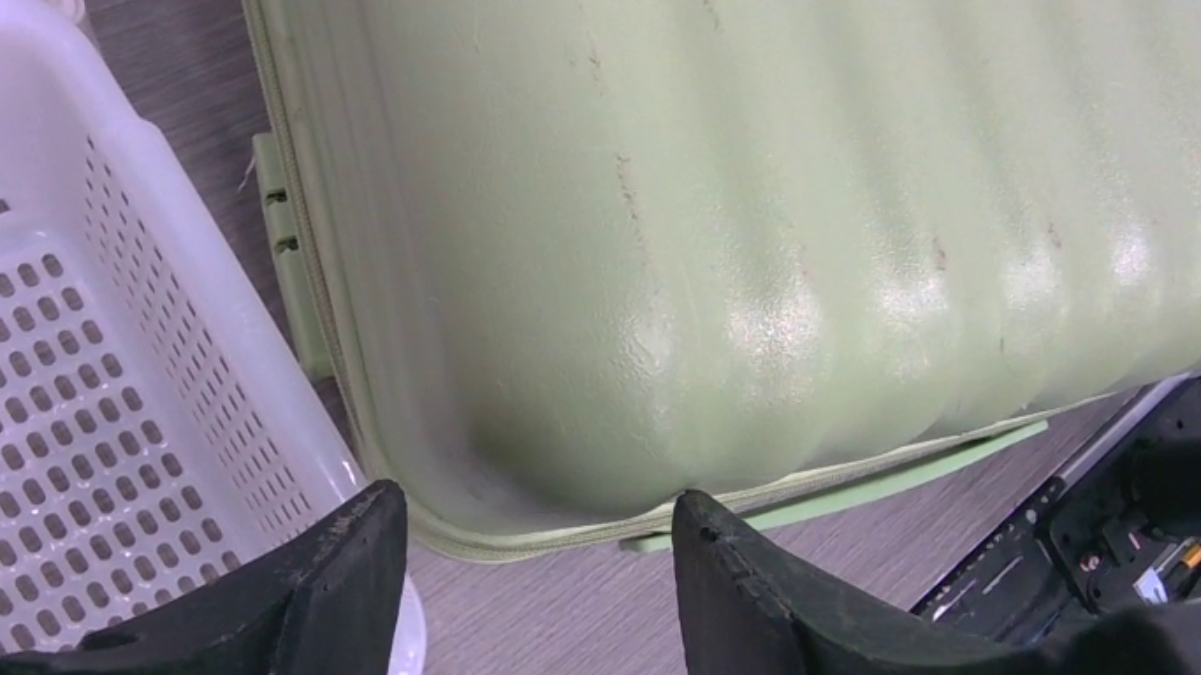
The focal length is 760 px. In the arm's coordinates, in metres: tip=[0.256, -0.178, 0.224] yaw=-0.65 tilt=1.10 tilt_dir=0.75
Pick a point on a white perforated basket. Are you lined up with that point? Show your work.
White perforated basket: pixel (74, 447)
Where the gripper would land if lowered straight down: (535, 498)
Gap right in the picture ≈ -0.131 m
Gap up in the picture ≈ 0.034 m
Picture right, in the arm's axes = (cos(yaw), sin(yaw)) = (cos(-0.65), sin(-0.65)) = (0.796, -0.605)
Picture up, in the arm's axes = (-sin(yaw), cos(yaw)) = (0.605, 0.796)
Move = gap right × picture right + gap up × picture up = -0.131 × (0.796, -0.605) + 0.034 × (0.605, 0.796) = (-0.084, 0.106) m
Goal = tip + move = (0.256, -0.178) + (-0.084, 0.106) = (0.172, -0.072) m
Distance to move = √((-0.084)² + 0.106²) = 0.135 m
Lined up (within 0.02 m)? 0.135 ≥ 0.02, so no
